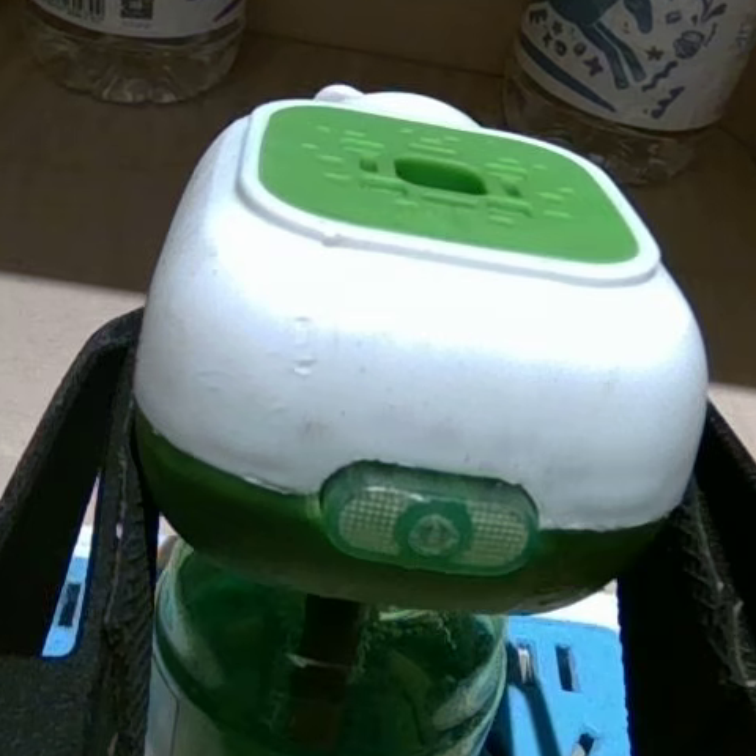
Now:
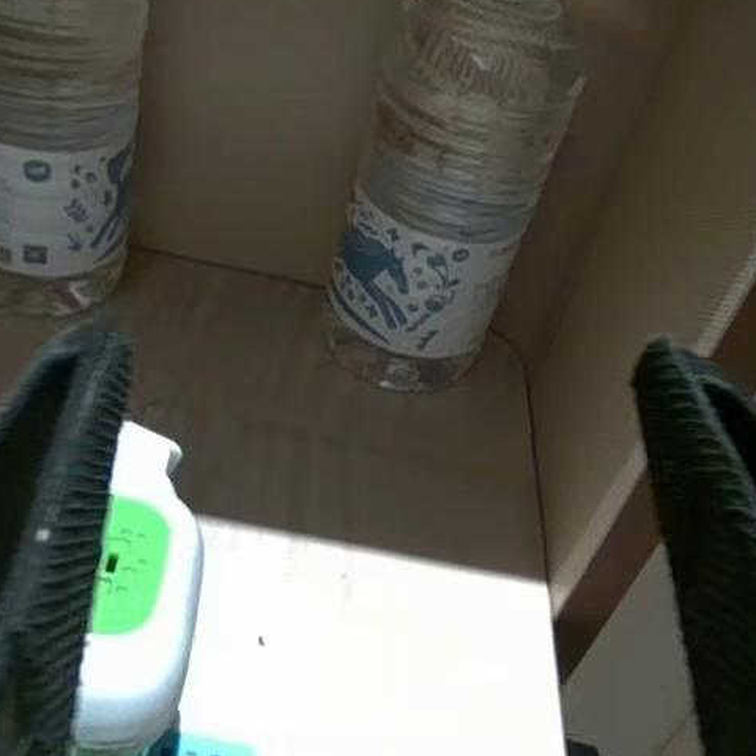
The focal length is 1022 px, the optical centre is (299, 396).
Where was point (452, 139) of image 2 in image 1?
out of view
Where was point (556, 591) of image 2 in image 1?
out of view
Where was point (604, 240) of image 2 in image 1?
out of view
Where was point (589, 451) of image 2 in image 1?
out of view
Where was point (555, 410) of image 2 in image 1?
out of view
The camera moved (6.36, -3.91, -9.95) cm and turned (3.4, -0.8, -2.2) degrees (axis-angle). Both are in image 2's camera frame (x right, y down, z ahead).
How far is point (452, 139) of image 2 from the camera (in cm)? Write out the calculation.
In image 1: out of view, so can't triangulate
Depth by eye ≈ 33.6 cm
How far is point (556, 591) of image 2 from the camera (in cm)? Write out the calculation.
In image 1: out of view, so can't triangulate
Depth by eye ≈ 34.9 cm
